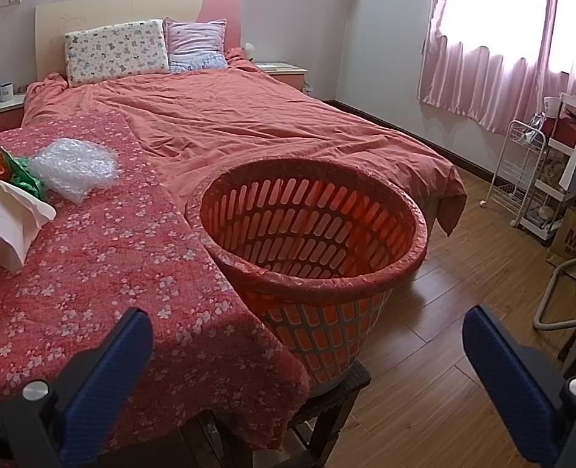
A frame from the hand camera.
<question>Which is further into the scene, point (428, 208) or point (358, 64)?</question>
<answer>Point (358, 64)</answer>
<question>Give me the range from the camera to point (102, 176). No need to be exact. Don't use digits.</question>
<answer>Thirty-nine centimetres</answer>
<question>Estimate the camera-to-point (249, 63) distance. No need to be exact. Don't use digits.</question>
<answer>Two hundred forty centimetres</answer>
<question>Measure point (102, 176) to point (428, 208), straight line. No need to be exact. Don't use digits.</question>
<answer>One hundred twenty-seven centimetres</answer>
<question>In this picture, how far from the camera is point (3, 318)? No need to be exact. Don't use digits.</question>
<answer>Twenty-three centimetres</answer>
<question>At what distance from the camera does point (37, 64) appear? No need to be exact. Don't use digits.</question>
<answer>One hundred eighty-three centimetres</answer>
